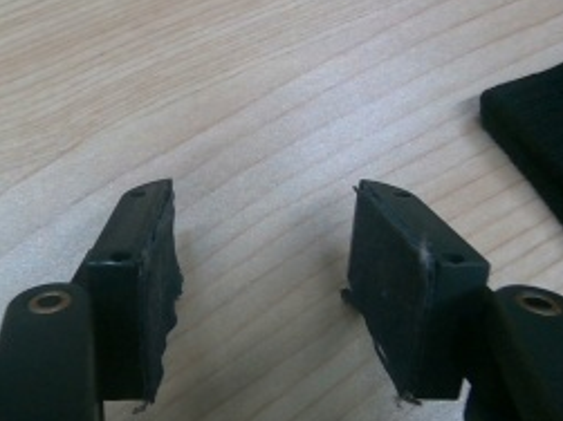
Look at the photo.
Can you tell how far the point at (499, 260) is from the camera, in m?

Estimated at 0.120 m.

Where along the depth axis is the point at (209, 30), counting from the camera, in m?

I'd say 0.136 m.

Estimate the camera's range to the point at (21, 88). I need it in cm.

12.3 cm.

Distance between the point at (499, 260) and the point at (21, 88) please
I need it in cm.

I'd say 12.8 cm.

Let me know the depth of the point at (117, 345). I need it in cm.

7.1 cm.

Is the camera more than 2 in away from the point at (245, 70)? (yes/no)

Yes.

